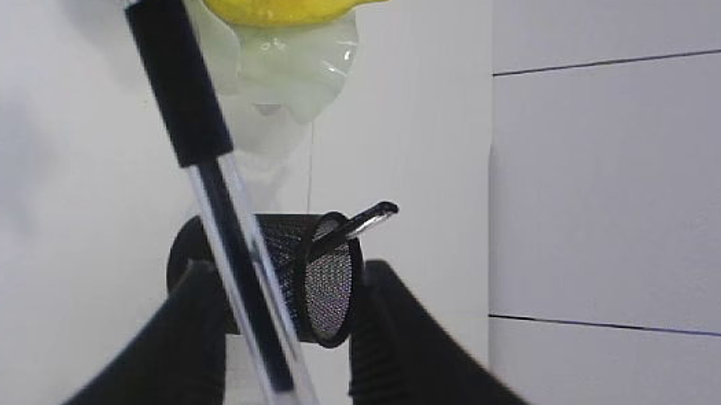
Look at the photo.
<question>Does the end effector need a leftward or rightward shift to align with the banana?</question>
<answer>left</answer>
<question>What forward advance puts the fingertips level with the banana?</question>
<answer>365mm</answer>
